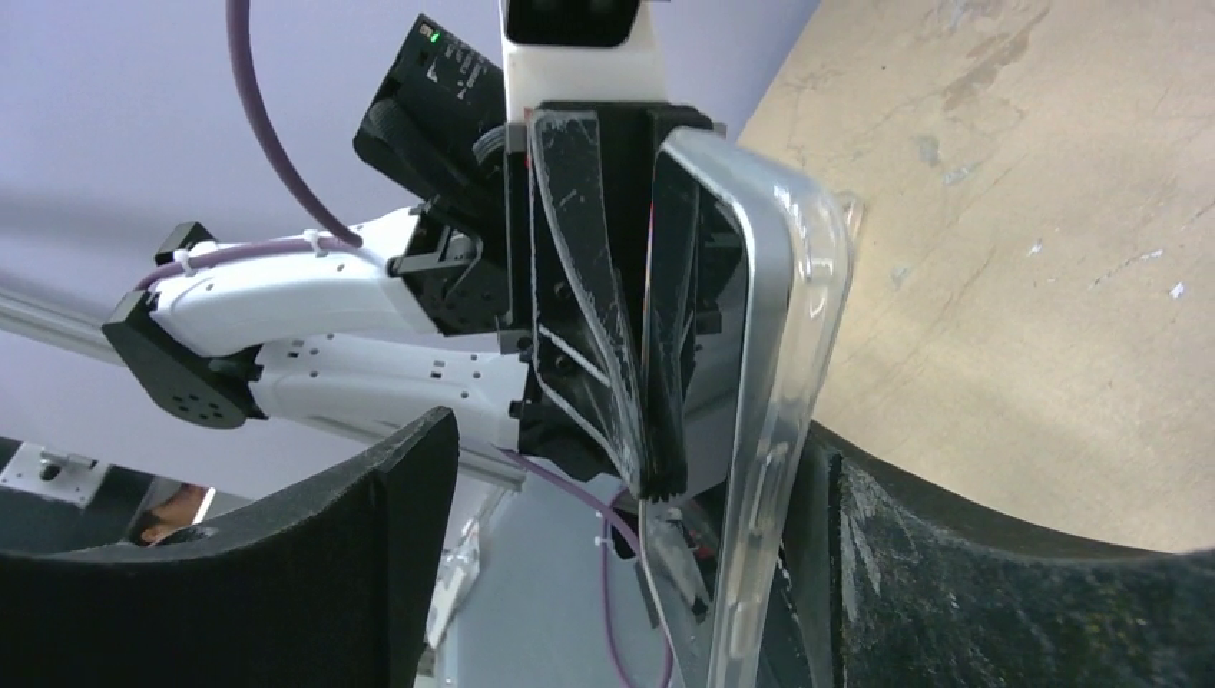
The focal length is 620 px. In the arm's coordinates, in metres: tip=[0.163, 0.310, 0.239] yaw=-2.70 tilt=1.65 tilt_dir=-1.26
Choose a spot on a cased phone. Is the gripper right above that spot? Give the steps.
Cased phone: pixel (781, 344)
Where the gripper would land: (1127, 627)
Gap right in the image ~ 0.054 m (measured in the arm's xy plane; from this camera angle, the point appears left of the landing spot)
Gap up in the image ~ -0.026 m (measured in the arm's xy plane; from this camera angle, the point appears above the landing spot)
Image right, in the arm's axes = (cos(yaw), sin(yaw)) = (cos(-2.70), sin(-2.70)) = (-0.904, -0.427)
Image up, in the arm's axes = (-sin(yaw), cos(yaw)) = (0.427, -0.904)
Move = gap right * image right + gap up * image up = 0.054 * (-0.904, -0.427) + (-0.026) * (0.427, -0.904) = (-0.060, 0.000) m
Goal = tip + move = (0.163, 0.310) + (-0.060, 0.000) = (0.103, 0.310) m
Length of the move = sqrt((-0.060)**2 + 0.000**2) = 0.060 m
Lined up (within 0.02 m)? 0.060 >= 0.02, so no
